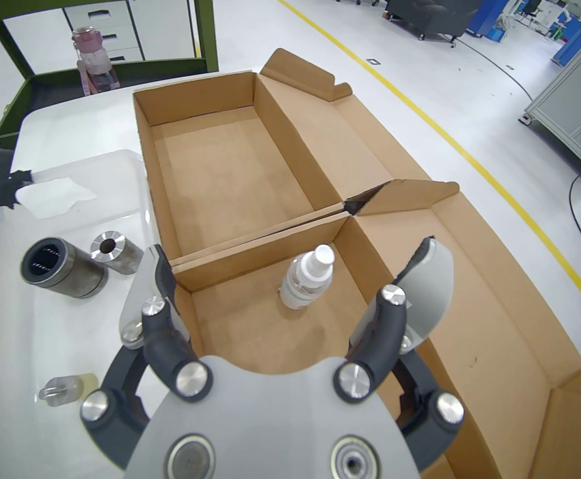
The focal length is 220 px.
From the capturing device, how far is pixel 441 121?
1.62m

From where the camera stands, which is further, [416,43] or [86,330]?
[416,43]

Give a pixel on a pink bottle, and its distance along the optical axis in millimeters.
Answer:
(93, 64), 604 millimeters

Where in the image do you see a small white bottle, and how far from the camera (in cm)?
(306,281), 17.8 cm

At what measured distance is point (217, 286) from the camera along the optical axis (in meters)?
0.27

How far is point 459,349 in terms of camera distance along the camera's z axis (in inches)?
8.28

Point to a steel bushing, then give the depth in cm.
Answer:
(114,251), 23.4 cm

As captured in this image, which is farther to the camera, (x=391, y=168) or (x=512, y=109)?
(x=512, y=109)

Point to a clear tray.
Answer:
(55, 326)

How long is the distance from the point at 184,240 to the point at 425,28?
150.70 inches

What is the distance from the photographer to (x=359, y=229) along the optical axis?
25.6 cm

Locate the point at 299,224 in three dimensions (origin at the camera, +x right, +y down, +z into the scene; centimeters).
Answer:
(1.9, -0.7, 25.2)

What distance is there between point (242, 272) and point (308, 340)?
0.12 metres

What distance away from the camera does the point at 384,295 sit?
0.08 meters

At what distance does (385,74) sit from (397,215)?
2228 mm

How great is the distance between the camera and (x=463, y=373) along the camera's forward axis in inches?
7.74

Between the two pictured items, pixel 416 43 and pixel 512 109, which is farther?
pixel 416 43

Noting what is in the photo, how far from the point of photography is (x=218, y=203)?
0.33 metres

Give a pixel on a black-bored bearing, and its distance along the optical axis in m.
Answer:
[59, 270], 0.202 m

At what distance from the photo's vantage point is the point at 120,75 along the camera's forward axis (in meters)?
0.75

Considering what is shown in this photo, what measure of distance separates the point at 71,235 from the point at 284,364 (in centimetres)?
33.4

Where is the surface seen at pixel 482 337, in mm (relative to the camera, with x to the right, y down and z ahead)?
(238, 126, 239)
